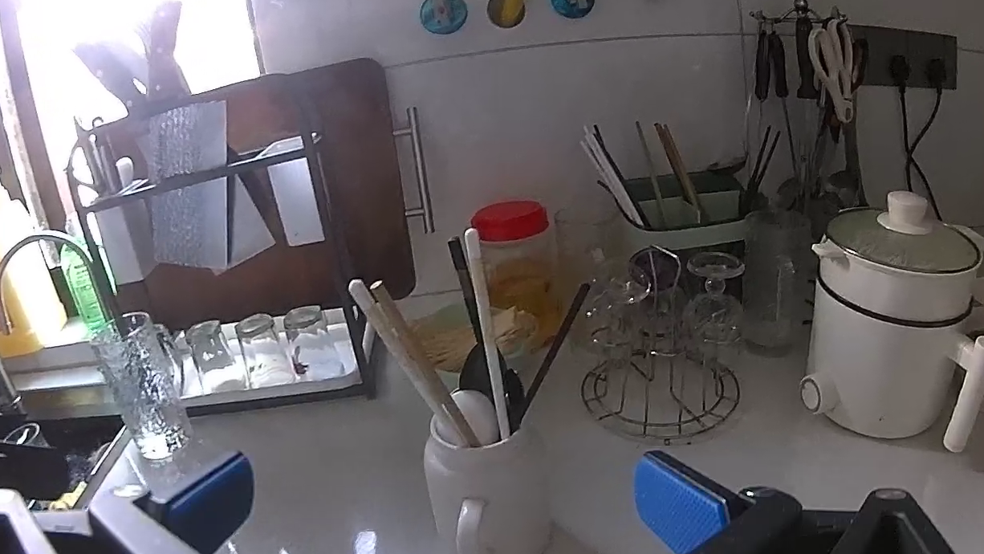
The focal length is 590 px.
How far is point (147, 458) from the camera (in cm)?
62.1
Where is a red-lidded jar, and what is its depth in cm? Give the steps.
Pixel: (517, 239)
Opposite edges: (505, 202), (541, 343)
Apparent span = √((541 − 505)² + (343 − 202)²) = 146 px
True span ≈ 17.5 cm
Distance from the camera = focal length × true span ÷ apparent span = 590 × 17.5 ÷ 146 = 70.7 cm
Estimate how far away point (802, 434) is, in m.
0.487
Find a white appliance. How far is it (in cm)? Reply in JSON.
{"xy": [896, 272], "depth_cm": 38.1}
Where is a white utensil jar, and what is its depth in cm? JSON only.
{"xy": [490, 507], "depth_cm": 38.4}
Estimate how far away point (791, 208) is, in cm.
63.2
